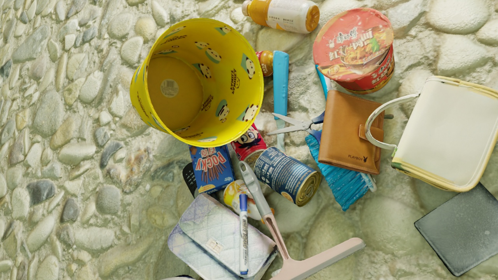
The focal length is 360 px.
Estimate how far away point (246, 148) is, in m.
0.727
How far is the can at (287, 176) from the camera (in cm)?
68.7
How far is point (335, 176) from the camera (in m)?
0.654
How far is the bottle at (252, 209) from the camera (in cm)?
72.3
